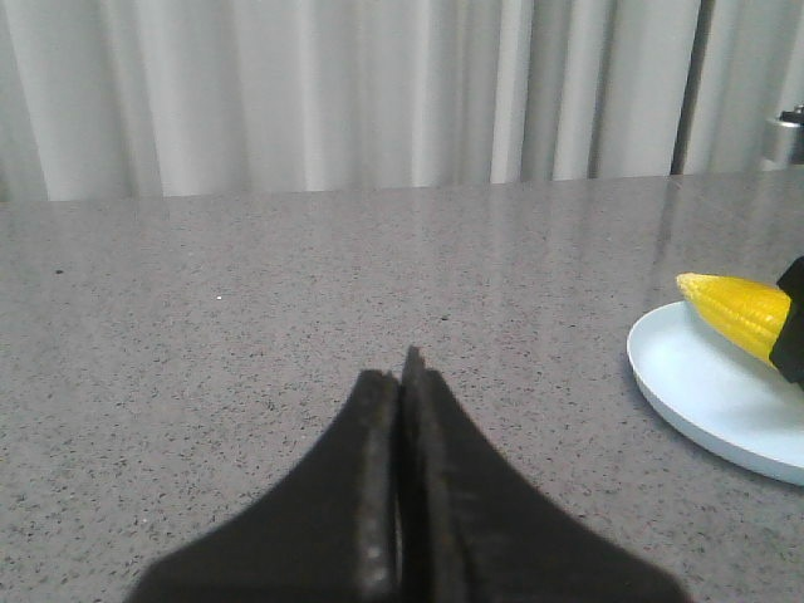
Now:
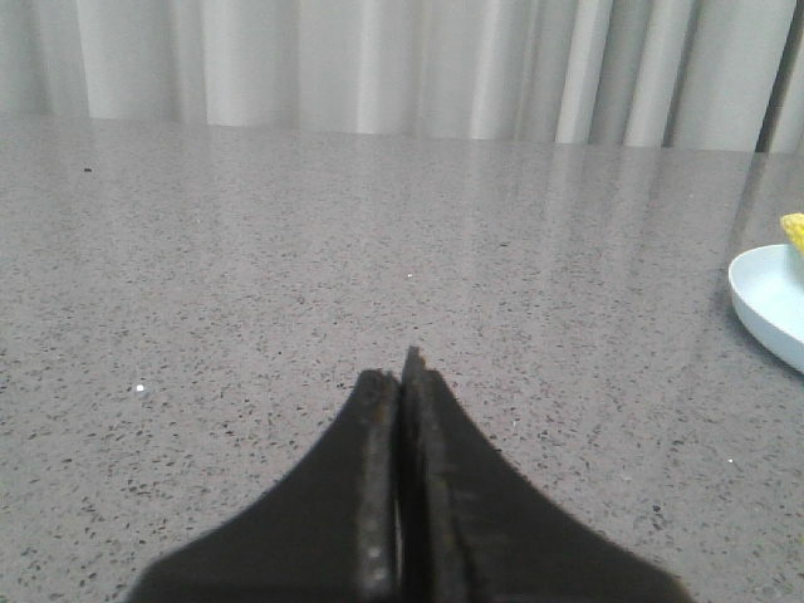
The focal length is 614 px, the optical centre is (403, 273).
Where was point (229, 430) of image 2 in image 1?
hidden
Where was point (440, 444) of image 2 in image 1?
on the gripper
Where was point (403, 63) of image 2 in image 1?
[344, 123]
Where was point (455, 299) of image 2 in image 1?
hidden
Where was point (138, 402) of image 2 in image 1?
[146, 538]
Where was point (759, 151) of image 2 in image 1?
[674, 171]
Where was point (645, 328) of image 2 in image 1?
[564, 400]
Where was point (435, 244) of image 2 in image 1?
[385, 325]
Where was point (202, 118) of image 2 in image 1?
[158, 190]
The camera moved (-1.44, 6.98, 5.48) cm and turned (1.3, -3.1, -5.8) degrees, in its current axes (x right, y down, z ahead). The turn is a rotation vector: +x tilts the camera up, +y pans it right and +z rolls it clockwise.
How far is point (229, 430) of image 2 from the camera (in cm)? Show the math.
Same point in image 1: hidden, so can't triangulate
Estimated depth ≈ 23.3 cm
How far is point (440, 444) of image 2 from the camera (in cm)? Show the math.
Same point in image 1: it moves with the camera, so can't triangulate
Estimated depth ≈ 8.9 cm
